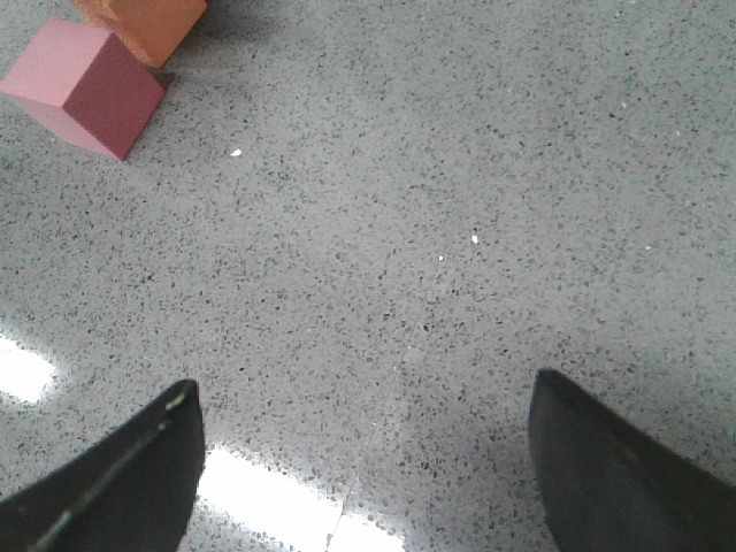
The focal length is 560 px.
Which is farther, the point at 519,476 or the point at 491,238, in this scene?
the point at 491,238

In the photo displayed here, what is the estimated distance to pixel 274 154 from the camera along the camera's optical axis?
0.360 meters

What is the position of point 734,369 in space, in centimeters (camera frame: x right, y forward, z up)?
(16.4, 25.3, -4.7)

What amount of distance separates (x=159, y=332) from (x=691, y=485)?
304mm

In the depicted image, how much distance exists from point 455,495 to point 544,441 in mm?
170

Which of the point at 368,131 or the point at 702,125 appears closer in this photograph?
the point at 702,125

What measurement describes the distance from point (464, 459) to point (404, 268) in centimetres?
10.2

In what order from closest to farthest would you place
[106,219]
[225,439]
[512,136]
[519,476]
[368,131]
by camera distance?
[519,476], [225,439], [512,136], [368,131], [106,219]

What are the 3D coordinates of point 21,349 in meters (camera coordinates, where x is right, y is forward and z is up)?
(-0.210, 0.350, -0.053)

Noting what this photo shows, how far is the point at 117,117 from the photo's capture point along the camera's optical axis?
14.64 inches

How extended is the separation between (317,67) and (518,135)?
0.143 meters

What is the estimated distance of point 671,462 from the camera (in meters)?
0.080

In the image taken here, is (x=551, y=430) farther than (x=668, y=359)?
No

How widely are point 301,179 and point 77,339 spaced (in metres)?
0.165

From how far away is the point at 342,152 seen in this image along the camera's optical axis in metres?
0.348

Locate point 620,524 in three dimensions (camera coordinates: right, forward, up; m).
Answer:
(0.036, 0.081, -0.037)

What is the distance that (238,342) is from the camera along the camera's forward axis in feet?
1.038

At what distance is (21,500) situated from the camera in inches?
2.89

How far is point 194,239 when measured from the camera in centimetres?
35.0

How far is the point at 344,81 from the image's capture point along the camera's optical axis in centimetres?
36.9

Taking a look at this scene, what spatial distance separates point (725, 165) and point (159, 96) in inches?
13.71

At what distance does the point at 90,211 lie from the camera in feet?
1.242

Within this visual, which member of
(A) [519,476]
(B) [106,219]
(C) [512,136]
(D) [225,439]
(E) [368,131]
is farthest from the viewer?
(B) [106,219]
